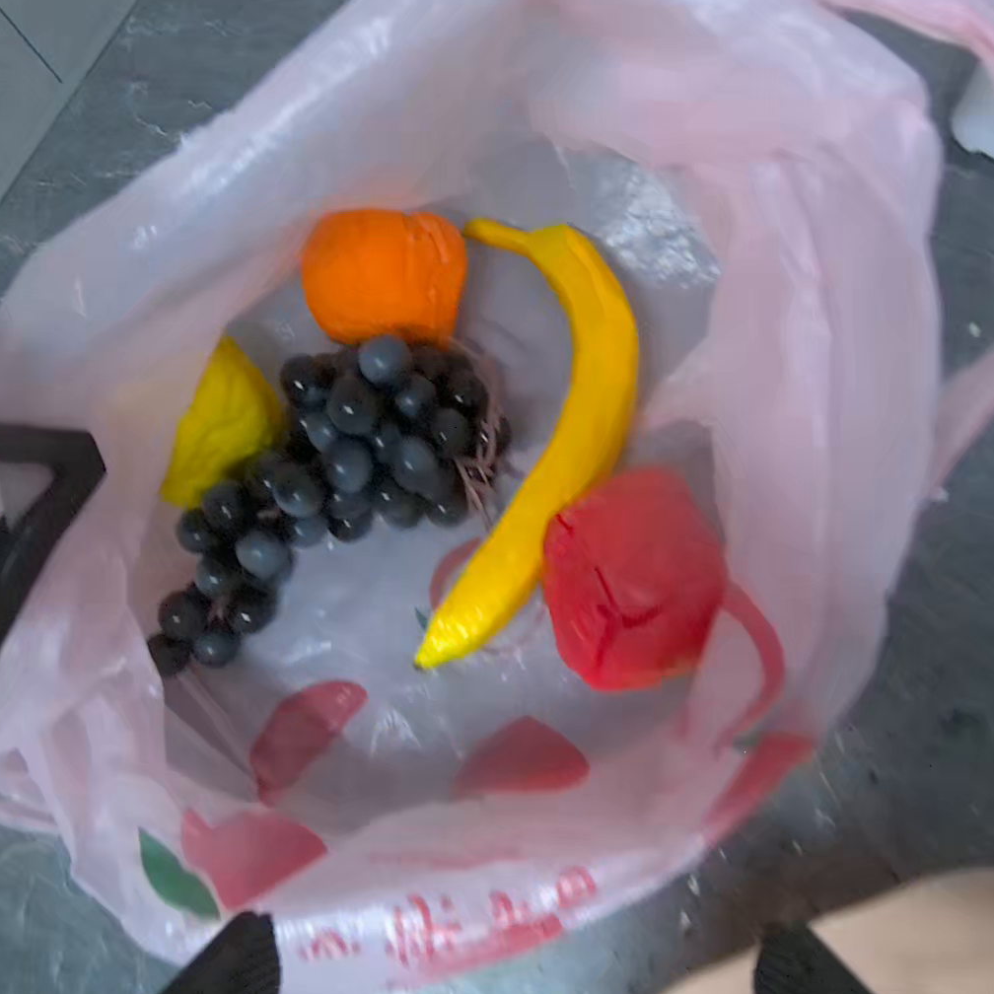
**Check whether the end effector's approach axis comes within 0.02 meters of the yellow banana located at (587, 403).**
Nope

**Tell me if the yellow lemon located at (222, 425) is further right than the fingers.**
Nope

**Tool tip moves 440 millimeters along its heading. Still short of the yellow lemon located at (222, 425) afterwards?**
Nope

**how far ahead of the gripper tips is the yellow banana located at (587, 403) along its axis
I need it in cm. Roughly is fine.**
About 20 centimeters

